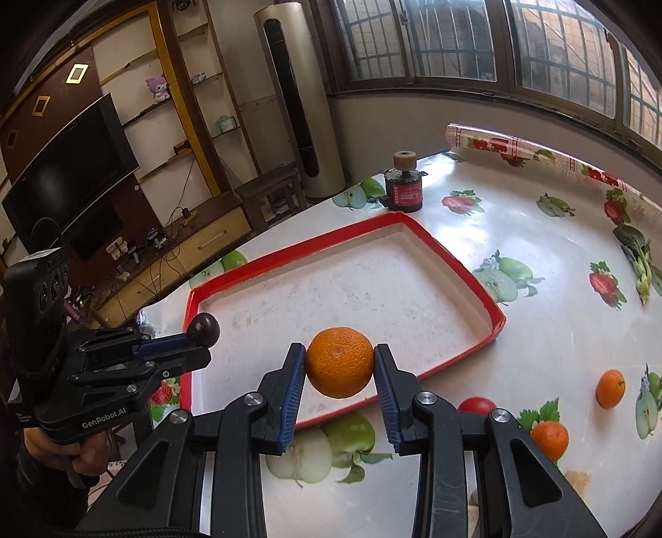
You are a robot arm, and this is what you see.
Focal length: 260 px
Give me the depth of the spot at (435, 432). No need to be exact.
about 6 cm

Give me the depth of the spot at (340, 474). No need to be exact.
about 15 cm

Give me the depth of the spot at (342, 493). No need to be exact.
about 14 cm

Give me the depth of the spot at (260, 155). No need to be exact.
about 186 cm

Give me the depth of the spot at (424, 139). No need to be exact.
about 134 cm

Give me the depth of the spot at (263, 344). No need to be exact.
about 25 cm

